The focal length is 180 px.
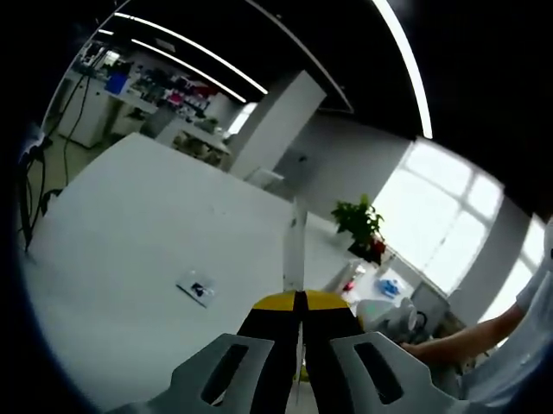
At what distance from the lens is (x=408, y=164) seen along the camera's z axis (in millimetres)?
2291

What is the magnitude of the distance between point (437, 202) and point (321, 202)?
1.814m

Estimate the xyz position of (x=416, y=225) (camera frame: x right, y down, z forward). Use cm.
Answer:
(163.9, 17.4, 205.5)

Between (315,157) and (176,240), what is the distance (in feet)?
10.272

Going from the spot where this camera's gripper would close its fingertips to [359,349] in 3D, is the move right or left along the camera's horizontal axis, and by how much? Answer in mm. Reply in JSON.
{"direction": "right", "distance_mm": 26}

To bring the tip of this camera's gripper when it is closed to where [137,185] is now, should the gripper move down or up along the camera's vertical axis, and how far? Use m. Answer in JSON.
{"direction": "up", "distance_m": 0.121}

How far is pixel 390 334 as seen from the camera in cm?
15.6

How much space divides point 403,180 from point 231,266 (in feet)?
8.676

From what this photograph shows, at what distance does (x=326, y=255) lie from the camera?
836mm

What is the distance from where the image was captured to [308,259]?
26.18 inches

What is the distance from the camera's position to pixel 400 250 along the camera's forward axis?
2.111 meters

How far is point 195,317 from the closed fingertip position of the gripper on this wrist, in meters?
0.189

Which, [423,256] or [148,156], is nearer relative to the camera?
[148,156]

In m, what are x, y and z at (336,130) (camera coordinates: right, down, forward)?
(0.782, -1.522, 3.103)

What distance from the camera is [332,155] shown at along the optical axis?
3.028 m

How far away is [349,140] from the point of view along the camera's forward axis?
2.914 metres

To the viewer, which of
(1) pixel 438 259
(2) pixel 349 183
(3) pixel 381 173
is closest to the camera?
(1) pixel 438 259

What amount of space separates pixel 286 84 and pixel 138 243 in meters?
2.936

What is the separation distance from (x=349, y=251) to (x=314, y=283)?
0.788 meters

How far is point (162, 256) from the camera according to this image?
9.98 inches

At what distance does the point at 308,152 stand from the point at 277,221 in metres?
2.739

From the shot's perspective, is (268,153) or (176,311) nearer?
(176,311)

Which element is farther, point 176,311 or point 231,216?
point 231,216

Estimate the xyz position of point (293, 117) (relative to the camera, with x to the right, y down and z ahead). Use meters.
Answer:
(-0.017, -1.512, 2.644)

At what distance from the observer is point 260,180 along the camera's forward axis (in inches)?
54.32

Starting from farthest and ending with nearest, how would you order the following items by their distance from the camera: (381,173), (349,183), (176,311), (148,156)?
(349,183)
(381,173)
(148,156)
(176,311)

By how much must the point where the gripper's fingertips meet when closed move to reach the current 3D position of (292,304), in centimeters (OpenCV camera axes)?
(0.2, -0.1, -3.4)
